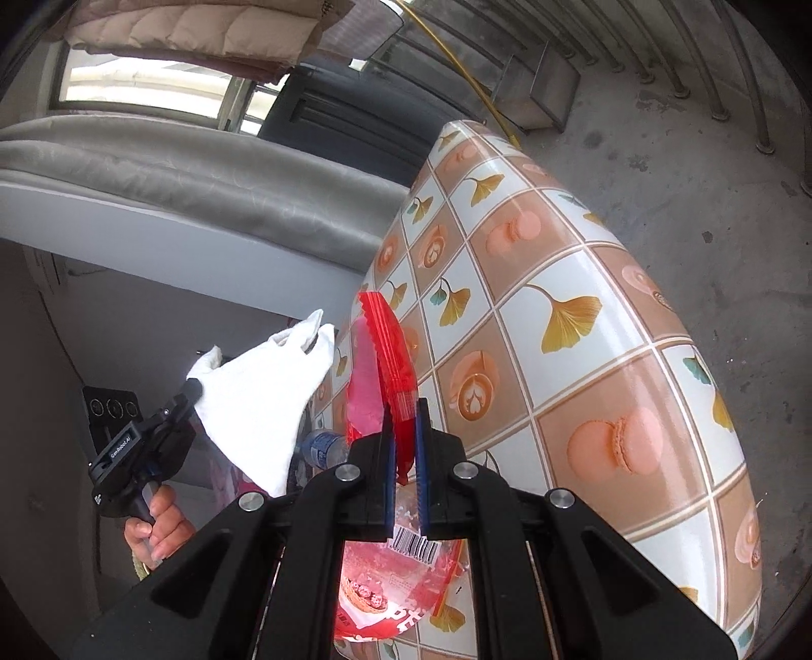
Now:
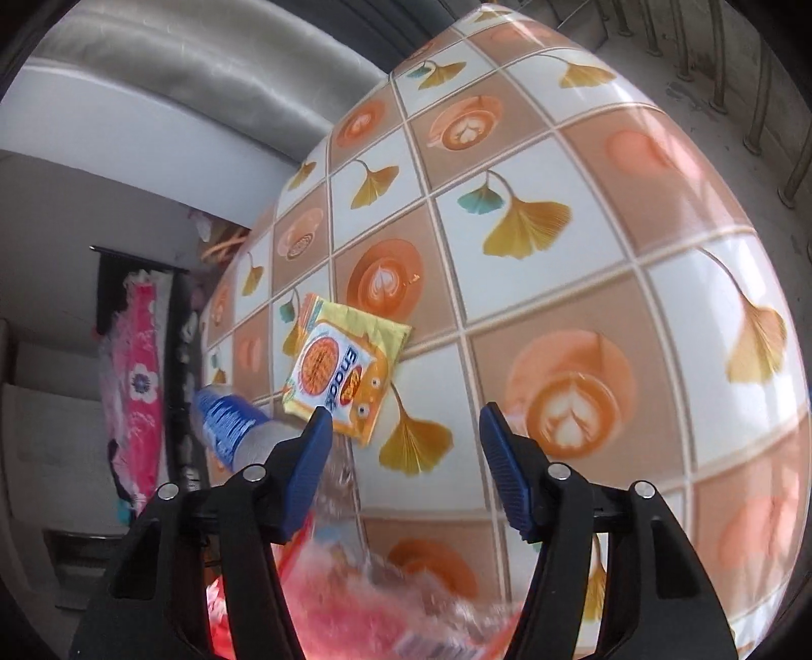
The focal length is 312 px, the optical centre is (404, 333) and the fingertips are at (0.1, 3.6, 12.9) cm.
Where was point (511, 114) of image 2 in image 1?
[450, 236]
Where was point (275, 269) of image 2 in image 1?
[354, 356]
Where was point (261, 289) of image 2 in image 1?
[347, 371]
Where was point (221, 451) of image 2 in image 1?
[317, 459]
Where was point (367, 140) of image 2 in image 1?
[391, 266]
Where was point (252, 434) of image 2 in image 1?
[335, 445]
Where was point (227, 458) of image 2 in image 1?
[320, 461]
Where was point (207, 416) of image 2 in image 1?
[311, 445]
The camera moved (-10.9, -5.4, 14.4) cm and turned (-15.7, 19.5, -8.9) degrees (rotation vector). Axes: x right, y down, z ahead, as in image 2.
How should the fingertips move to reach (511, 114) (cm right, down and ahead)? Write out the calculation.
Match in image 1: (450, 236)
Lens distortion: too large to triangulate
Estimated depth ~ 16.6 cm
Right of the camera ~ 7.3 cm
Down from the camera ~ -14.9 cm
Offset = (right, down, depth) - fingertips = (7.3, -14.9, 16.6) - (0.1, 3.6, 12.9) = (7.2, -18.5, 3.7) cm
Is that point where the fingertips would close? no
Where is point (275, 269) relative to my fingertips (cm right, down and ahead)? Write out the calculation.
Match in image 1: (354, 356)
Lens distortion: too large to triangulate
Estimated depth ~ 30.4 cm
Right of the camera ~ -13.5 cm
Down from the camera ~ -6.6 cm
Offset = (right, down, depth) - fingertips = (-13.5, -6.6, 30.4) - (0.1, 3.6, 12.9) = (-13.6, -10.2, 17.5) cm
Is that point where the fingertips would close? no
